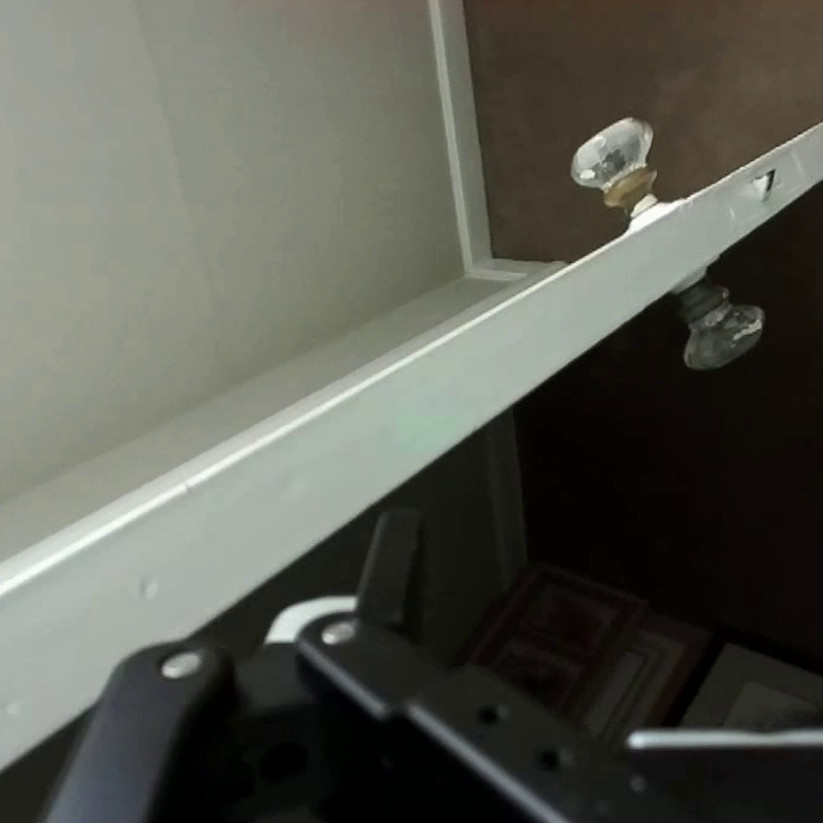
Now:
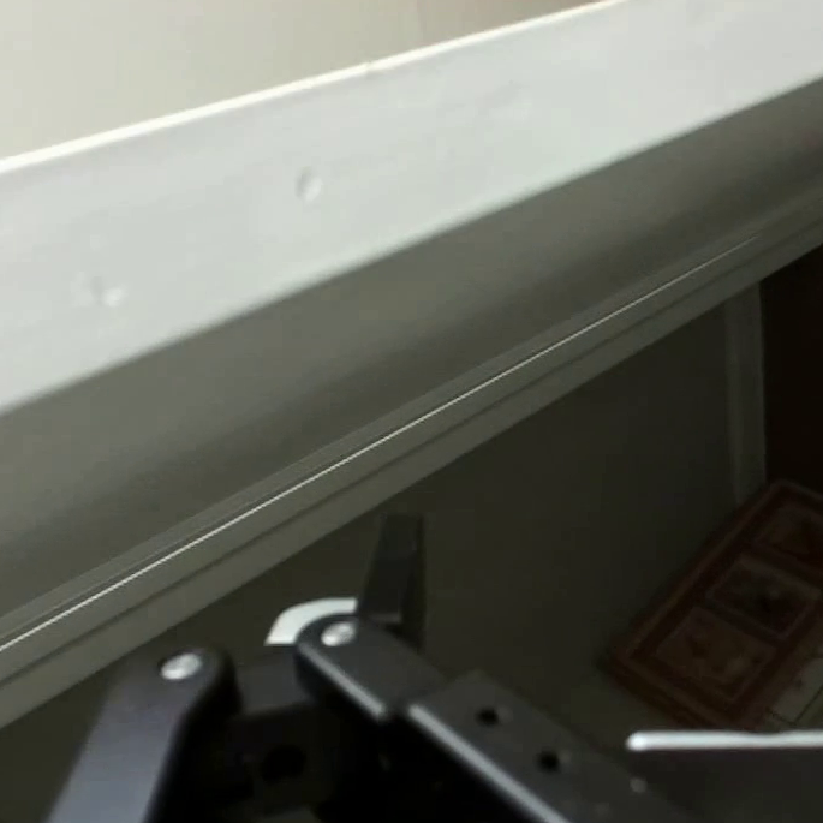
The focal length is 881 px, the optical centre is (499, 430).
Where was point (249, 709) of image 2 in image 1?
on the gripper
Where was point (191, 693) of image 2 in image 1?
on the gripper
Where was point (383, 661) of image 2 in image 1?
on the gripper
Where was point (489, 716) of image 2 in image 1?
on the gripper
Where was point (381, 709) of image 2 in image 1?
on the gripper
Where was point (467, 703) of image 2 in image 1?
on the gripper
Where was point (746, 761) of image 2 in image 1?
on the gripper
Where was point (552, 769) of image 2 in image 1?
on the gripper
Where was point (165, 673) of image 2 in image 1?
on the gripper
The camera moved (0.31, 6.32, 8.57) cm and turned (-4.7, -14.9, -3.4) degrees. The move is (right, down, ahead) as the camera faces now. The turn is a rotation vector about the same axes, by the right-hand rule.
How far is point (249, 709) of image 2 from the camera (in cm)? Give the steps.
Match in image 1: it moves with the camera, so can't triangulate
Depth ≈ 10.8 cm
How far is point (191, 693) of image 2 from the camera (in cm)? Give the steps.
Match in image 1: it moves with the camera, so can't triangulate
Depth ≈ 10.1 cm
